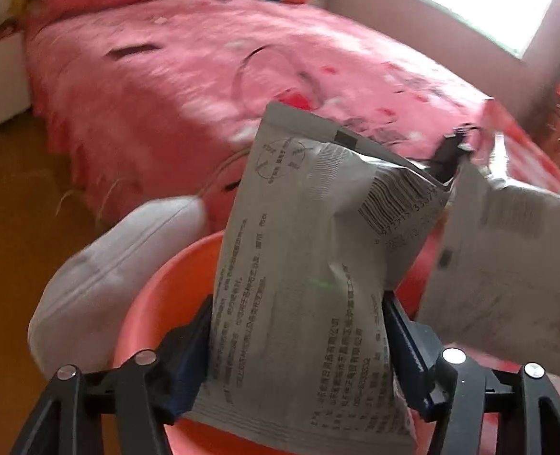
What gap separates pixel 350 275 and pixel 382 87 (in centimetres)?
74.5

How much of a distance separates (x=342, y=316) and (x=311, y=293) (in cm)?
1.1

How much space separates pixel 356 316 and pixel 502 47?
2838mm

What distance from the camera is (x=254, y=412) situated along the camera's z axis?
0.08 metres

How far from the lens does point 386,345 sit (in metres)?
0.08

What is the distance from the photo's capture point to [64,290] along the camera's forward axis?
7.91 inches

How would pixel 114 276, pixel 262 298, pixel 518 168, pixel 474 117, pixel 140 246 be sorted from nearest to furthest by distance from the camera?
pixel 262 298, pixel 114 276, pixel 140 246, pixel 518 168, pixel 474 117

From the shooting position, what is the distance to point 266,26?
33.99 inches

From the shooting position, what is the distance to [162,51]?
0.55 metres

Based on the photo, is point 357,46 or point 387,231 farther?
point 357,46

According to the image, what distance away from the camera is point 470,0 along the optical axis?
158.6 cm

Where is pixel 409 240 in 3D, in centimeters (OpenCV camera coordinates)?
(4.5, 0.5, 9.5)

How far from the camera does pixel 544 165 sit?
0.42 metres

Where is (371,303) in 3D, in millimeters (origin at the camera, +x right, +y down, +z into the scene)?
(27, 23, 84)

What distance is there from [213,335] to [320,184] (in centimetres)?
5.9

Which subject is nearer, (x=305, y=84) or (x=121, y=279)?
(x=121, y=279)

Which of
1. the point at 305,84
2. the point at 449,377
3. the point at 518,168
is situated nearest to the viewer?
the point at 449,377

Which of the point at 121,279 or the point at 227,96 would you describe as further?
the point at 227,96

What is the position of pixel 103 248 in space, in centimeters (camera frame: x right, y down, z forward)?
(-16.0, 1.9, 23.1)

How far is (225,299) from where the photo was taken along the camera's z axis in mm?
89

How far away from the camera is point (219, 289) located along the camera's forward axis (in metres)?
0.09

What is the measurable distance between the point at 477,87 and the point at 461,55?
12.67 inches
